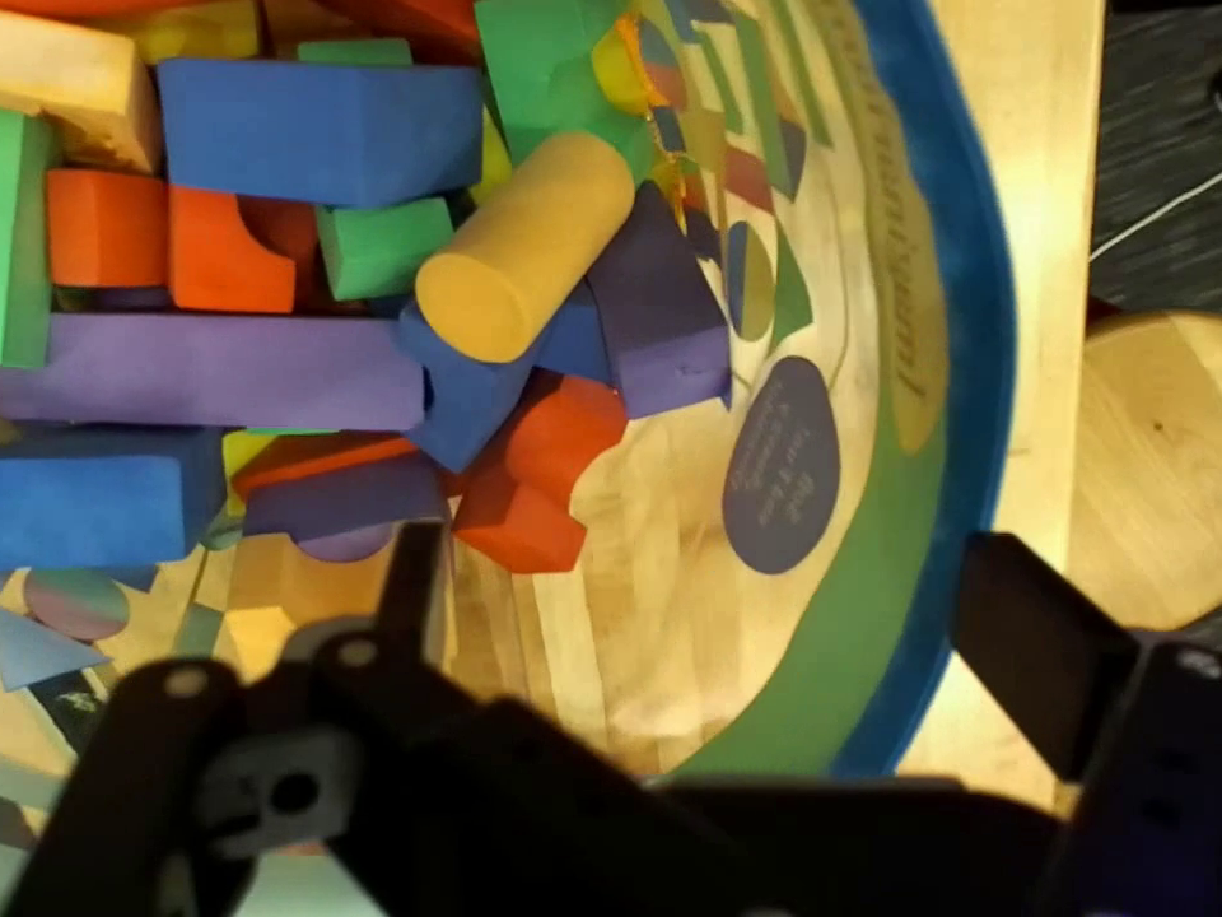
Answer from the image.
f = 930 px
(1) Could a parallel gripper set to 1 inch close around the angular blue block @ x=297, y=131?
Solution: Nope
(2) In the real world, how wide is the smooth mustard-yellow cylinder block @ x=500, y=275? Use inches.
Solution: 1.5 inches
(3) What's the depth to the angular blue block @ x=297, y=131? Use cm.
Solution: 27.2 centimetres
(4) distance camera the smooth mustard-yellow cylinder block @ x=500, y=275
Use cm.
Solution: 26.4 centimetres
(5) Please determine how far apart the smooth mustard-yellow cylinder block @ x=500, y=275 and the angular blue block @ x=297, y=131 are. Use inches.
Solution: 2.9 inches
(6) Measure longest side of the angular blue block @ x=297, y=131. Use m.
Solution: 0.099 metres
